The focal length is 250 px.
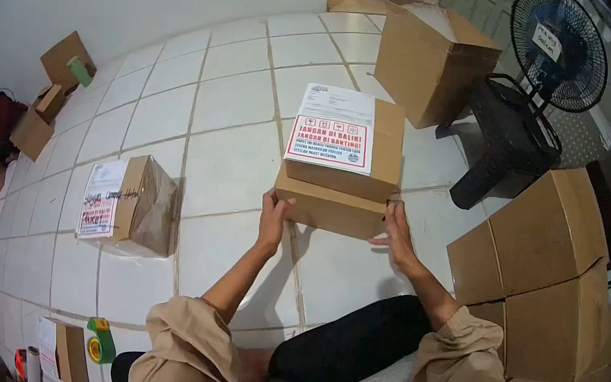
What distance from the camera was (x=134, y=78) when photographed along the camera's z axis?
3.210 ft

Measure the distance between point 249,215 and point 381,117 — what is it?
0.398 m

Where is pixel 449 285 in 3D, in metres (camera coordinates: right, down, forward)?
(0.399, 0.246, 0.555)

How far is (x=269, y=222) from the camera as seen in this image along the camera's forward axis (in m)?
0.434

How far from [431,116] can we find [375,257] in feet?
1.631

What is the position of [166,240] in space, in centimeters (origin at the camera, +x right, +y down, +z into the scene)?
(-36.8, 12.8, 57.5)

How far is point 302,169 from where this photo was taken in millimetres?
457

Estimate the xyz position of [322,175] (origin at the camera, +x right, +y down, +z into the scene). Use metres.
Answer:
(0.031, -0.029, 0.451)

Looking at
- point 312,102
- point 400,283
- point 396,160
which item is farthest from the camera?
point 400,283

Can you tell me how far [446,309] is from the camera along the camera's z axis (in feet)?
1.029

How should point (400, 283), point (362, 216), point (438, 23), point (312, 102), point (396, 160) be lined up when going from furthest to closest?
point (438, 23), point (400, 283), point (362, 216), point (312, 102), point (396, 160)

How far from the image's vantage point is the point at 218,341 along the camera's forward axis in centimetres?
28.0

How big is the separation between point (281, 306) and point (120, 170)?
0.529m

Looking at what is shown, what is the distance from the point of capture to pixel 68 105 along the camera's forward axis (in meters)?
0.933

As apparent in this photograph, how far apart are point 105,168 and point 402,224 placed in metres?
0.722

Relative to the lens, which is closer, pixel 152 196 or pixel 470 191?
pixel 152 196

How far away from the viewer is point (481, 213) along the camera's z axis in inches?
23.65

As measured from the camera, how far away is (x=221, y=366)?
0.856ft

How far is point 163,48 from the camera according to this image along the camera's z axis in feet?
3.644

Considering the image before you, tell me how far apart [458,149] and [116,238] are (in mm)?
1042

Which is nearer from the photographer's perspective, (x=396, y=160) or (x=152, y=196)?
(x=396, y=160)

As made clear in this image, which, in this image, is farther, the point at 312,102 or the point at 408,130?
the point at 408,130

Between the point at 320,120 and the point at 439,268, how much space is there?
48.9 cm
